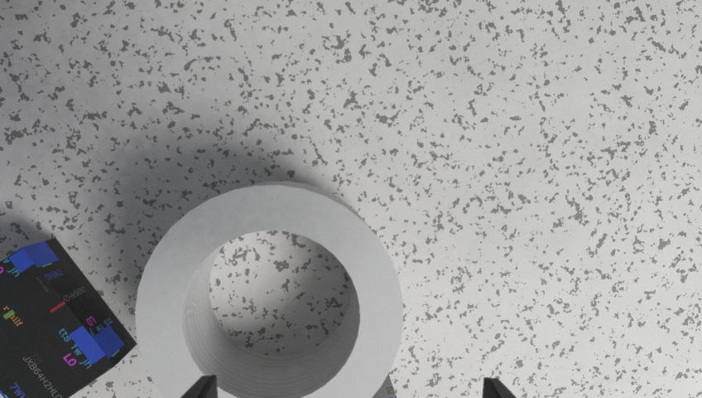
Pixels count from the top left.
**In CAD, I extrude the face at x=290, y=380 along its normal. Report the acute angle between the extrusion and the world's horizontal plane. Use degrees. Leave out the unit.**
0

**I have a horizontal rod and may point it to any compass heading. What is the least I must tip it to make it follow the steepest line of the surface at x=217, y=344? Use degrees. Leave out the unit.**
90

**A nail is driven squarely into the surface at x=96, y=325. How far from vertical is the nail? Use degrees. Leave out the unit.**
90

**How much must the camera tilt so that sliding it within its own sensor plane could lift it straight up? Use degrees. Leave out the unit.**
84

